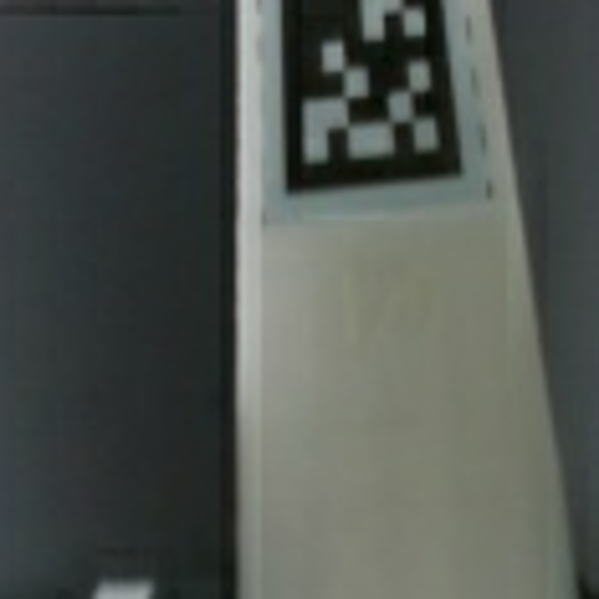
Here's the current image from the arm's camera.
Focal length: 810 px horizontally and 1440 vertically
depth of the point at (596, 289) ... 12.7 in
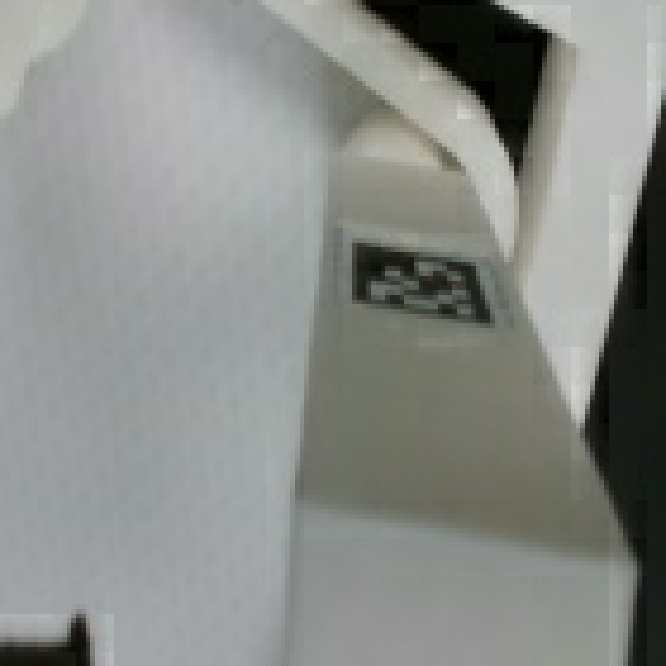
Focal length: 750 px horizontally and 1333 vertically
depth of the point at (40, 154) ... 8.2 in
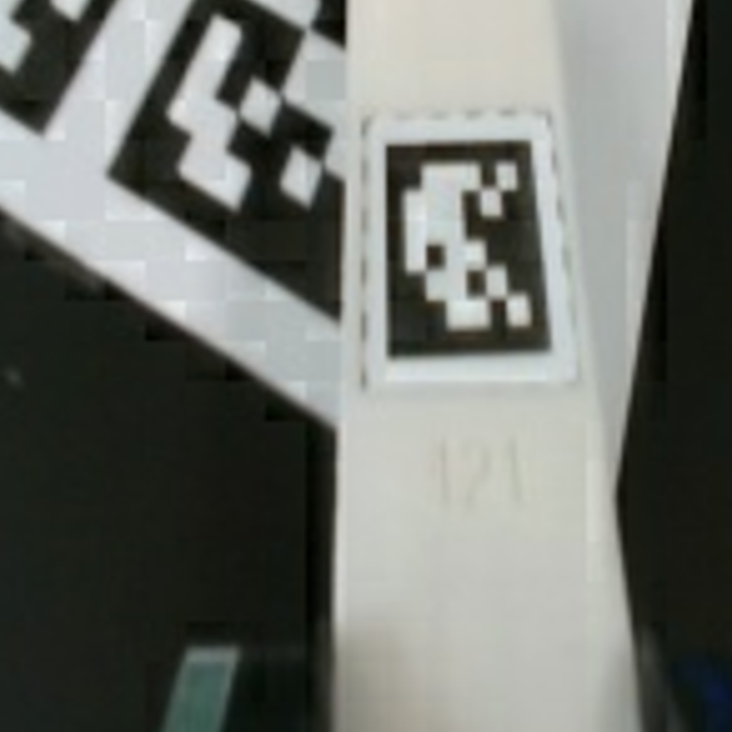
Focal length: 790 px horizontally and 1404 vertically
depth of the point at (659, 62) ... 6.3 in
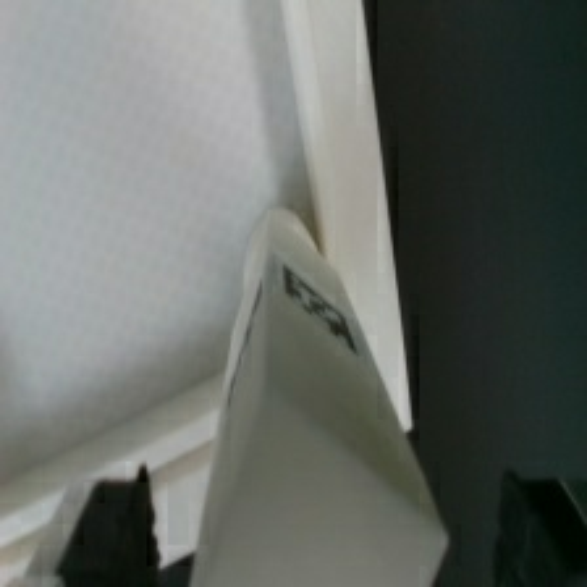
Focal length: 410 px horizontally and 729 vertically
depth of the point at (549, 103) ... 7.9 in
